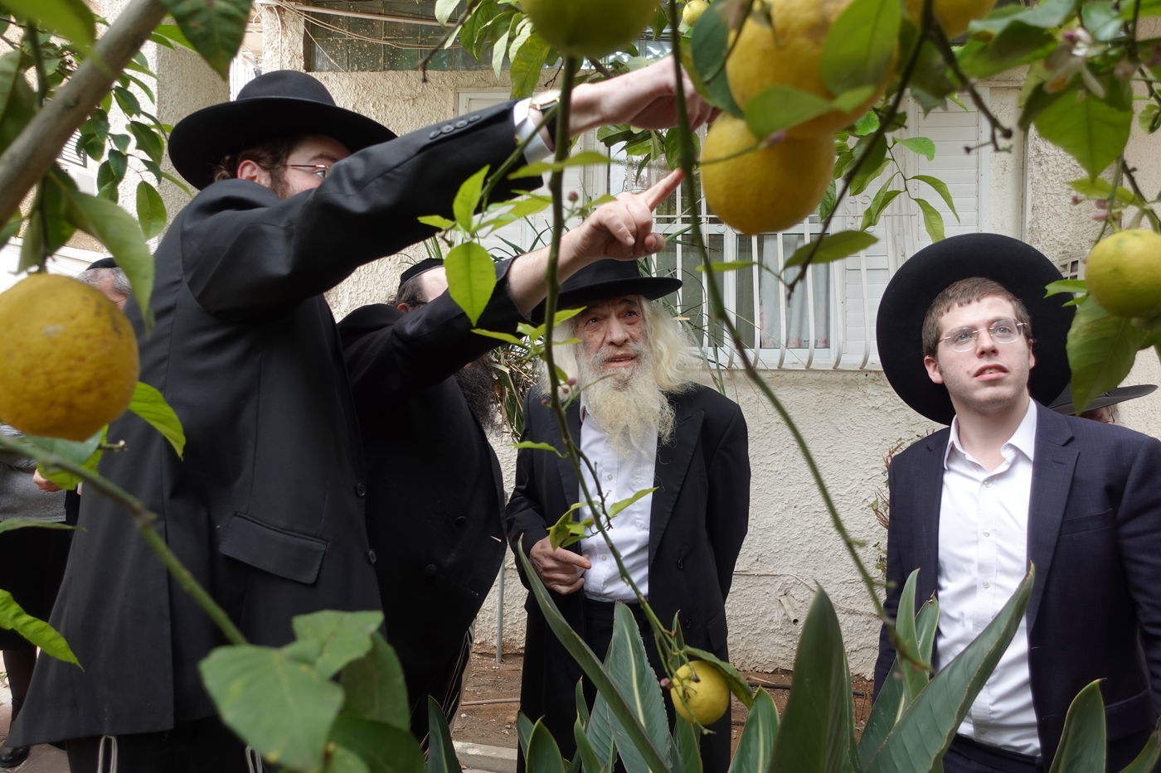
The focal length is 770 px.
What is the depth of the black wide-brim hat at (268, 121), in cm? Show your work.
Endpoints: (179, 173), (383, 125)
Physical size ≈ 33.6 cm
Apparent size = √((383 − 179)² + (173 − 125)²) = 210 px
Depth = focal length × physical size ÷ apparent size = 770 × 33.6 ÷ 210 = 123.2 cm
